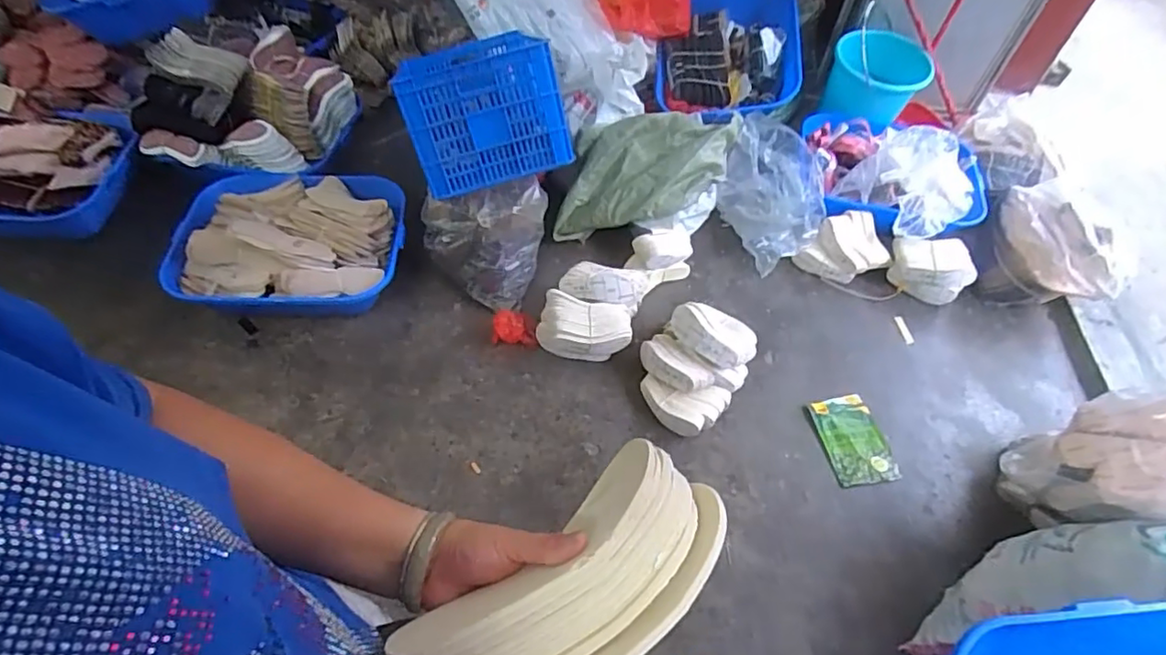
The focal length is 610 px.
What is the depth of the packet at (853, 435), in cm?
162.3
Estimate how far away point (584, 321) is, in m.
1.659
